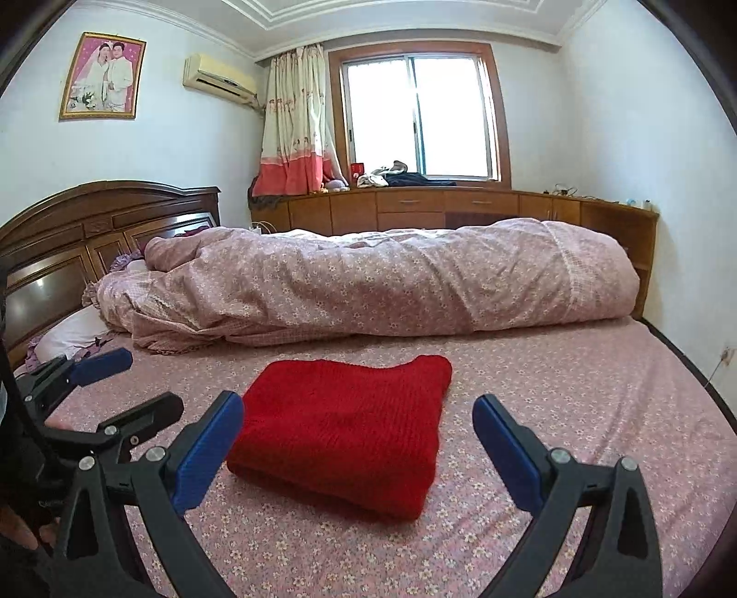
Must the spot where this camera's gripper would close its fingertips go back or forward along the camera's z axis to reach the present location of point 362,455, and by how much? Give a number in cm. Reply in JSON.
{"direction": "forward", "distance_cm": 8.6}

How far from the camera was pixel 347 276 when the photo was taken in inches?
19.40

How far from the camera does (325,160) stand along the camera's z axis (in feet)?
7.332

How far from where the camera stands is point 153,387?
0.449m

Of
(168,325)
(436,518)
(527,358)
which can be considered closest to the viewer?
(436,518)

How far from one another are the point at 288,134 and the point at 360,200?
97.8 cm

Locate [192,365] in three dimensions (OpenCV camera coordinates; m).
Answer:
(-0.341, 0.104, 0.512)

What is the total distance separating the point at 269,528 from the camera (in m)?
0.213

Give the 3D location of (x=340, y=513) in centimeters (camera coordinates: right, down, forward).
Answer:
(-1.5, 19.7, 23.1)

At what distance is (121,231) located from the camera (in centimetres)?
106.5

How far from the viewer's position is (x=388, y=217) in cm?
208.8

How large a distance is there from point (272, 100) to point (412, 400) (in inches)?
113.89

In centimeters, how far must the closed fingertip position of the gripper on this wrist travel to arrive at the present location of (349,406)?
15.8

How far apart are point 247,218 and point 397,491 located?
8.400 feet

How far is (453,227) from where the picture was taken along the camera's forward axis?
1.984 metres

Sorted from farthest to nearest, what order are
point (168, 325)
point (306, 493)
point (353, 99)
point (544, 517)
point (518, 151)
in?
point (353, 99) > point (518, 151) > point (168, 325) > point (306, 493) > point (544, 517)

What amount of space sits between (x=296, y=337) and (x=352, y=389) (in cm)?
25.0

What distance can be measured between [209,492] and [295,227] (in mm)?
2289

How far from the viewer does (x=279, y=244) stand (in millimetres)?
595

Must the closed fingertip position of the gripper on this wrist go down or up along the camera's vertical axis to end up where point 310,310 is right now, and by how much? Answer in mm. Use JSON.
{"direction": "up", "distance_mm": 45}

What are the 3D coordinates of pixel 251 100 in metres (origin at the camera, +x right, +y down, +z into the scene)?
(-0.970, -2.003, 1.927)

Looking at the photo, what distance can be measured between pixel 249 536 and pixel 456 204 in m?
2.197

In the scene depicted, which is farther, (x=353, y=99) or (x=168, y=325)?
(x=353, y=99)

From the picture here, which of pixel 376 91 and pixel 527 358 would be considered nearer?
pixel 527 358

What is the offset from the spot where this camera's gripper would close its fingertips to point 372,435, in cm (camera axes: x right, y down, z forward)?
(1.3, 7.0, 10.4)

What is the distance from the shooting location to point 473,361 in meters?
0.439
